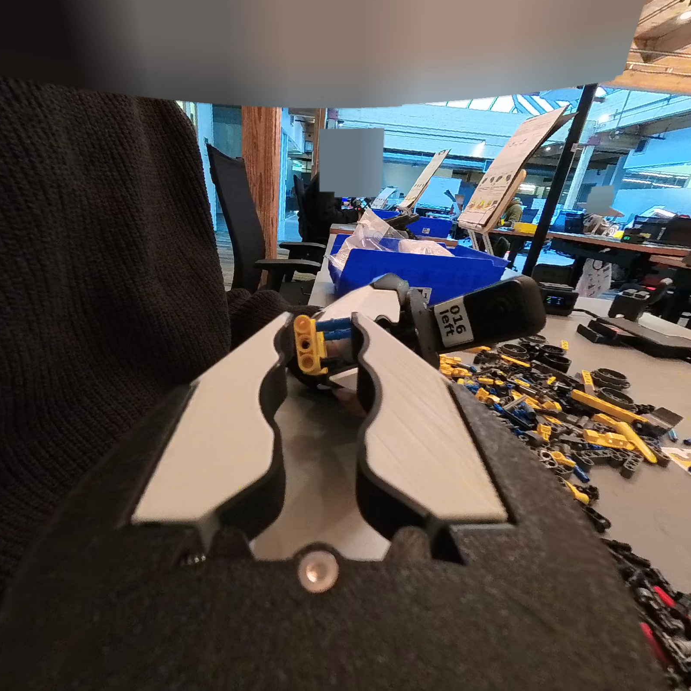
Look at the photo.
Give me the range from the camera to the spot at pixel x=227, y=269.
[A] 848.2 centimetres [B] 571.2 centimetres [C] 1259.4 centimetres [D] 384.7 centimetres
D
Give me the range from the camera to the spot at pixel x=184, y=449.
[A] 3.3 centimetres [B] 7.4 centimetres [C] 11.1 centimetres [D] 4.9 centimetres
B
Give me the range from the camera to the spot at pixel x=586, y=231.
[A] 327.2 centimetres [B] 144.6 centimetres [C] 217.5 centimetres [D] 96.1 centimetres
A
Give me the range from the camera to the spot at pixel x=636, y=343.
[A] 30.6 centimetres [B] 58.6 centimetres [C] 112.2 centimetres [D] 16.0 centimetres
B
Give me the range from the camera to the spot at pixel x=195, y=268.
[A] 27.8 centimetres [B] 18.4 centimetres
A
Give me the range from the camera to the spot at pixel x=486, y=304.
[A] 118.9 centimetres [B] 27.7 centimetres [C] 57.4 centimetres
B
